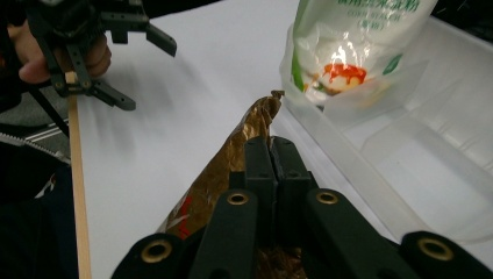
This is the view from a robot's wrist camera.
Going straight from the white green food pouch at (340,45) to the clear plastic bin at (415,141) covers 13.0 centimeters.
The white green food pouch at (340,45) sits 24.7 centimeters from the camera.
